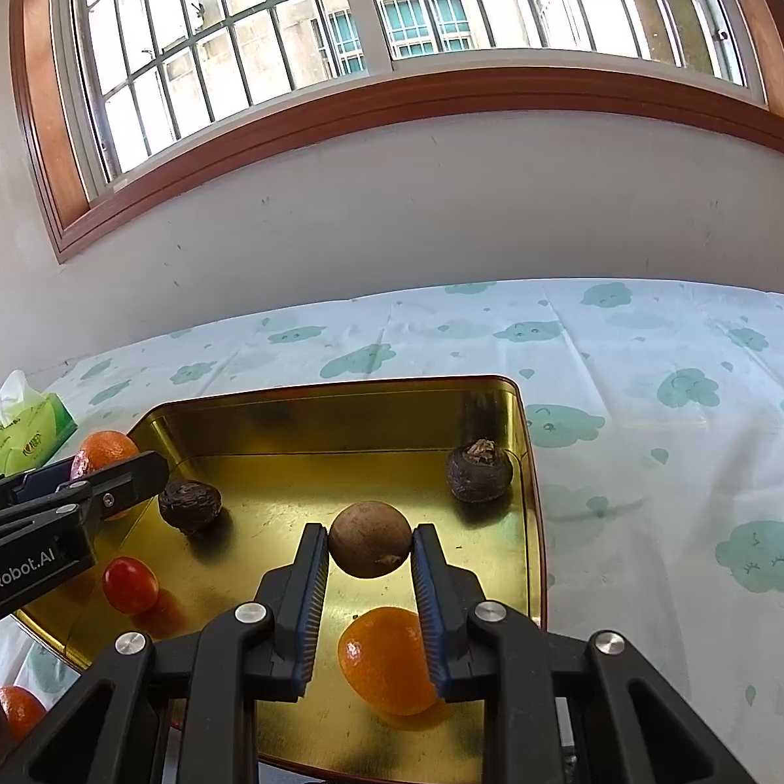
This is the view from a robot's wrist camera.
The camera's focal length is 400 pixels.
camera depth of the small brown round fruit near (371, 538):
11 centimetres
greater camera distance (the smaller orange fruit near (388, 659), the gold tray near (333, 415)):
The gold tray
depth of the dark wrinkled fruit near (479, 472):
19 centimetres
